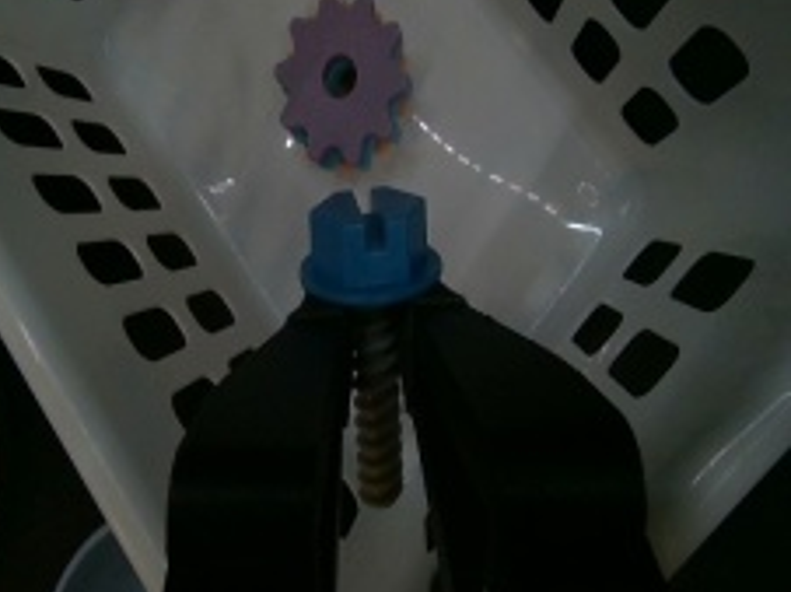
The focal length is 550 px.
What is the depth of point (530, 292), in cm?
22.0
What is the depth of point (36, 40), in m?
0.233
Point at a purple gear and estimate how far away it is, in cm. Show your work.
Pixel: (344, 78)
Opposite edges: (278, 78), (407, 78)
Size in the image = 407 - 278 = 129 px
Real size ≈ 5.3 cm
Distance from the camera = focal length × real size / size in the image = 550 × 5.3 / 129 = 22.6 cm
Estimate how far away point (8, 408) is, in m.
0.277
